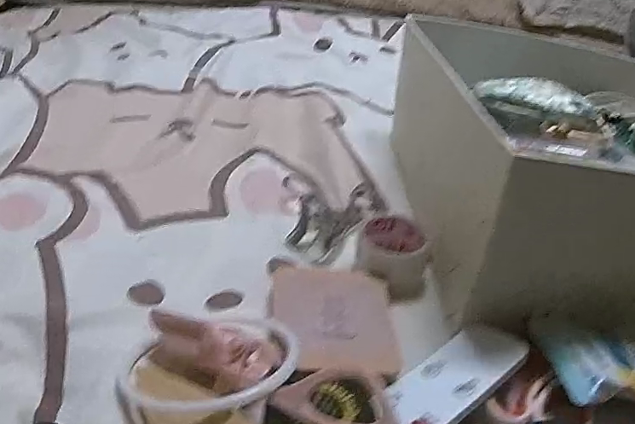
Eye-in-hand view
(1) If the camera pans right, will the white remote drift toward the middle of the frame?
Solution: Yes.
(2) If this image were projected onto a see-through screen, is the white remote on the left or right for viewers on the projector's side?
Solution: Right.
